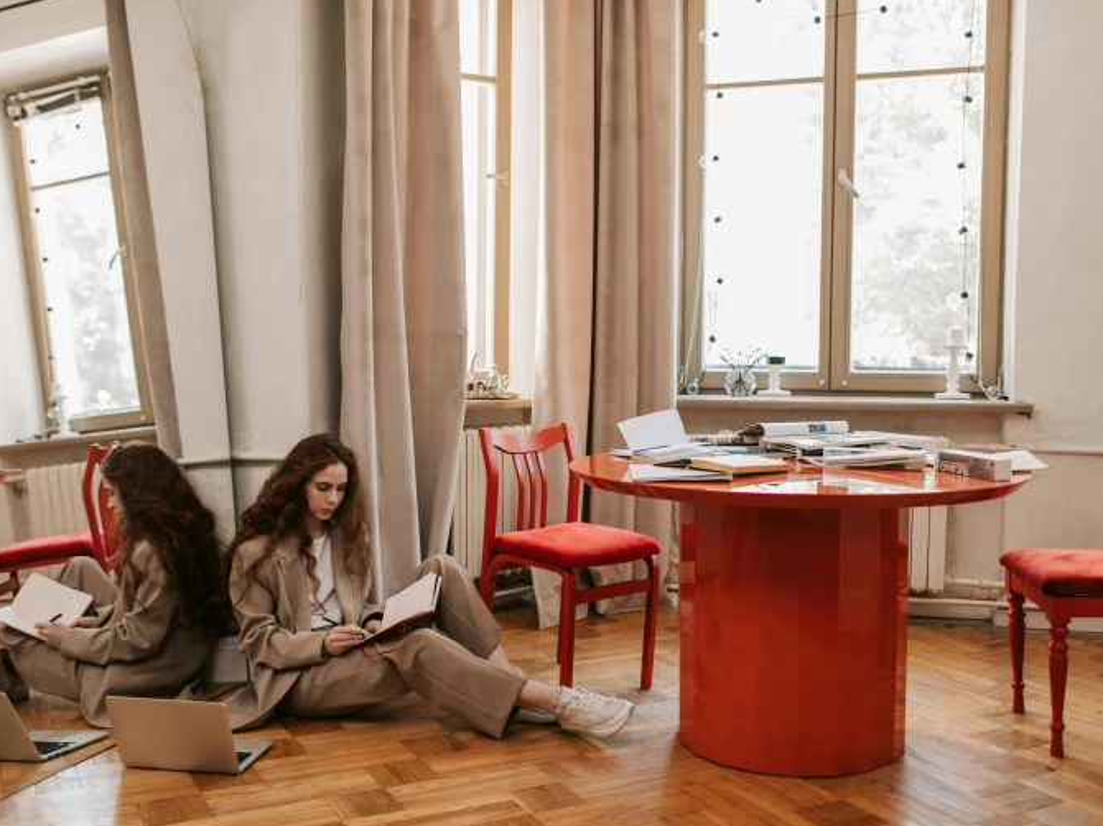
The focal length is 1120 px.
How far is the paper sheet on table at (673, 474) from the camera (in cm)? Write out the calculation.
Opposite edges: (629, 475), (728, 475)
Real span ≈ 21.1 cm
Span in the image = 728 - 629 = 99 px
Distance from the camera = focal length * real span / span in the image = 1120 * 21.1 / 99 = 238.7 cm
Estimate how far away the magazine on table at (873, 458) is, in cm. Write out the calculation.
Opposite edges: (806, 459), (926, 459)
Real span ≈ 27.0 cm
Span in the image = 926 - 806 = 120 px
Distance from the camera = focal length * real span / span in the image = 1120 * 27.0 / 120 = 252.0 cm
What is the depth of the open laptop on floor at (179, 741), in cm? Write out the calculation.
Opposite edges: (111, 732), (270, 742)
Real span ≈ 35.2 cm
Span in the image = sqrt((270 - 111)^2 + (742 - 732)^2) = 159 px
Distance from the camera = focal length * real span / span in the image = 1120 * 35.2 / 159 = 247.9 cm
